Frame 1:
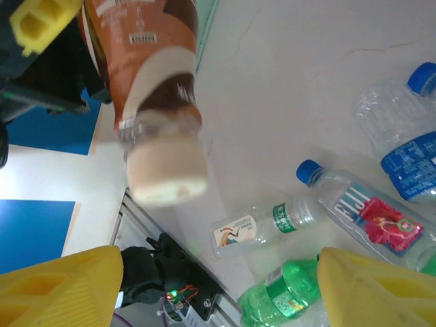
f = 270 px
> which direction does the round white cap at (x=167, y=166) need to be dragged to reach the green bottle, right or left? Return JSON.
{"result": "right"}
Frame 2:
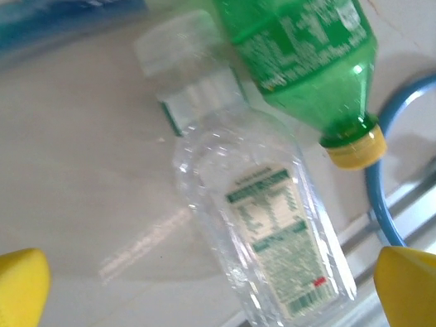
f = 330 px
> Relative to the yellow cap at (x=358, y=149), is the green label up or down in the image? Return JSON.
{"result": "down"}
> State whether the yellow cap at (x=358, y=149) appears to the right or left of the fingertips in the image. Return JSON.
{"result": "right"}
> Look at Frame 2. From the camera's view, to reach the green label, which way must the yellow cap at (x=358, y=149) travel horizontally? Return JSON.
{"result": "left"}
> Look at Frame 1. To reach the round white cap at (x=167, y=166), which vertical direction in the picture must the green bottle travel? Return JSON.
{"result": "up"}
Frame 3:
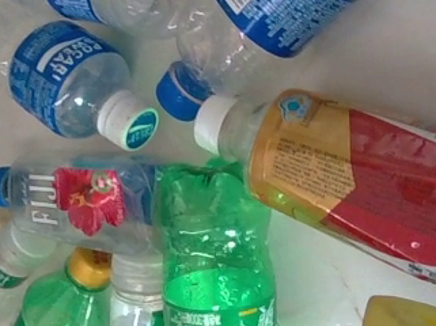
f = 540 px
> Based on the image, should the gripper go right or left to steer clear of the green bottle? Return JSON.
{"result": "left"}
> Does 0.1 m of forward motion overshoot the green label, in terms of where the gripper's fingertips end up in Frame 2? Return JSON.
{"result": true}
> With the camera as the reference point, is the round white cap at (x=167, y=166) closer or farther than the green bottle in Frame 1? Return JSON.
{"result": "closer"}
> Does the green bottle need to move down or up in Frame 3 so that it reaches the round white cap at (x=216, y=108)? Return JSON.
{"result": "up"}
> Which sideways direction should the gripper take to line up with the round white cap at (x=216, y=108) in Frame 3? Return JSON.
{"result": "right"}
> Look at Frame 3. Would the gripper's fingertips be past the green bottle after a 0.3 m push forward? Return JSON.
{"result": true}
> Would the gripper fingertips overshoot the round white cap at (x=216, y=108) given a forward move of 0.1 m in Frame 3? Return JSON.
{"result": false}
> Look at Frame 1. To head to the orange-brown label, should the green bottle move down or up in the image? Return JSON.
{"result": "up"}
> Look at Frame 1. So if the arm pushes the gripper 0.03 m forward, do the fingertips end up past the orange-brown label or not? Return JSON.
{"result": false}
